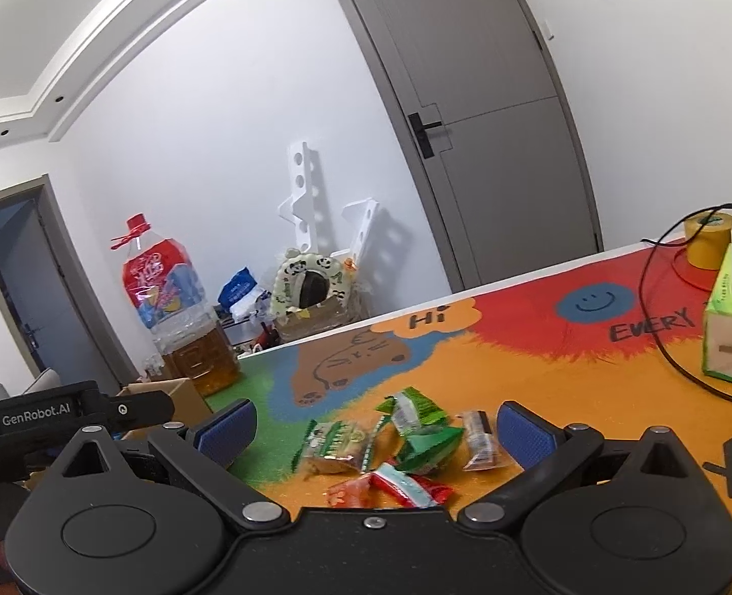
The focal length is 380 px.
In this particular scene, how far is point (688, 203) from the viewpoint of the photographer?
792 mm

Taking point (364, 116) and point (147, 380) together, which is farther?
point (147, 380)

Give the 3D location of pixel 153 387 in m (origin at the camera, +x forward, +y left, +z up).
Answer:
(0.365, 0.235, -0.097)

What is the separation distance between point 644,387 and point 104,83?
2.99 meters

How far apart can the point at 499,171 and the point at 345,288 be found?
3.110 feet

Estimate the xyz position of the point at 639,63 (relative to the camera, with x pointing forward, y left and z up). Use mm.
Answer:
(738, -802, 709)

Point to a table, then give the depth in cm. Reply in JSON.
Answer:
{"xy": [542, 384], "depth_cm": 29.3}

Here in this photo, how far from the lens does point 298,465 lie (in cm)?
31.8

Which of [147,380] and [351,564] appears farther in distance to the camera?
[147,380]

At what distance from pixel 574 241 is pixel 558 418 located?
71.56 inches

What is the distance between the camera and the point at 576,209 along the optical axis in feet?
5.55

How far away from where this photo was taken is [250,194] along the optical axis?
198.9 centimetres

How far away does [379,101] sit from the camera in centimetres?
169.0

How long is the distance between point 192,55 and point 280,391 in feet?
7.14

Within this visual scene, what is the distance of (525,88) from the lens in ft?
4.99

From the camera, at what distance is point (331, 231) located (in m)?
1.99

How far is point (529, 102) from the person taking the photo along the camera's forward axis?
154.4cm

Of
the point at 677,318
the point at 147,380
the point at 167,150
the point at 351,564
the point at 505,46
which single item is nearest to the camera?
the point at 351,564
